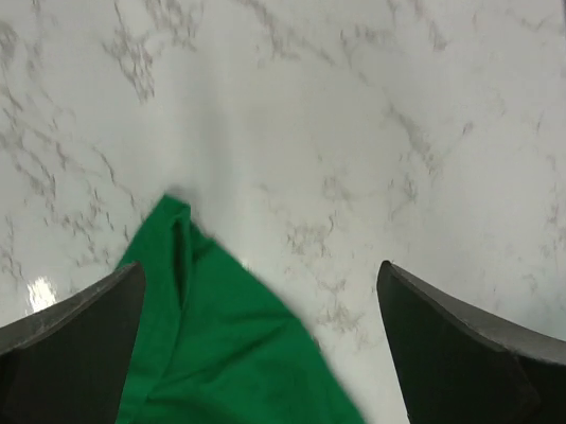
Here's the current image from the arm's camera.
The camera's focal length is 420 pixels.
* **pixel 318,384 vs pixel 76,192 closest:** pixel 76,192
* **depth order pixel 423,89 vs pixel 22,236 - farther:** pixel 423,89
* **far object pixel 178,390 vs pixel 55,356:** pixel 178,390
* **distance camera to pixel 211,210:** 30.3 cm
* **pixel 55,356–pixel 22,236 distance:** 22.6 cm
